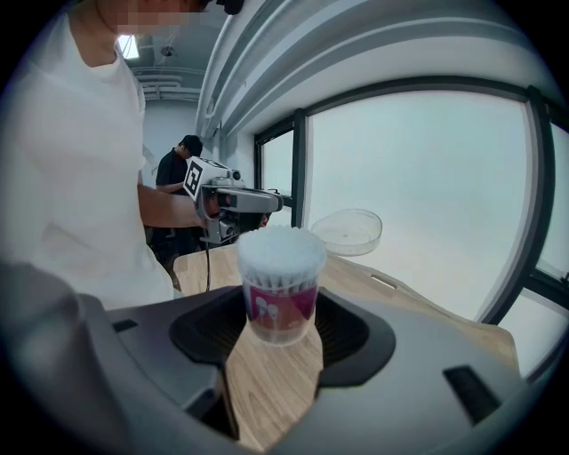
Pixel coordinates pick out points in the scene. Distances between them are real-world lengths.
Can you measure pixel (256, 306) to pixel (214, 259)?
The direct distance between pixel (256, 306) and pixel (214, 259) works out to 0.633 metres.
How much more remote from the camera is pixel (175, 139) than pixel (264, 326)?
The camera's distance to pixel (175, 139) is greater than its distance to pixel (264, 326) by 1.618 metres.
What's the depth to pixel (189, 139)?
The camera sees pixel (189, 139) at a depth of 1.011 metres.
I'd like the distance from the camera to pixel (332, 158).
The estimated depth of pixel (332, 158) from the camera is 0.976 metres.
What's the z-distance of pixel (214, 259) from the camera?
Pixel (214, 259) sits 0.602 metres from the camera.
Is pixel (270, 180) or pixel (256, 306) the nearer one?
Comparing pixel (270, 180) and pixel (256, 306), the smaller distance from the camera belongs to pixel (256, 306).
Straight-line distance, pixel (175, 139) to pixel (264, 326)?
As the crow flies, pixel (175, 139) to pixel (264, 326) is 2.868 metres.
